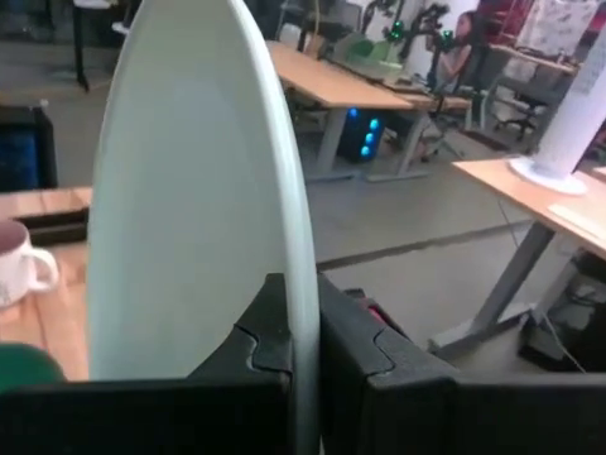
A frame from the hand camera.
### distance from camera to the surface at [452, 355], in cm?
It's about 186.8 centimeters away.

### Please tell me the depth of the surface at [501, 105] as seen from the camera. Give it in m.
Its depth is about 4.241 meters.

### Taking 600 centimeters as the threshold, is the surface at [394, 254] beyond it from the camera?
No

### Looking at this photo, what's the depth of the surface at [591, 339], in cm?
Maybe 180.5 centimeters.

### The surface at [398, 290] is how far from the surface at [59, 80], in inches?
Somewhere around 146.1 inches.

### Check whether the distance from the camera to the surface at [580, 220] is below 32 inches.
No

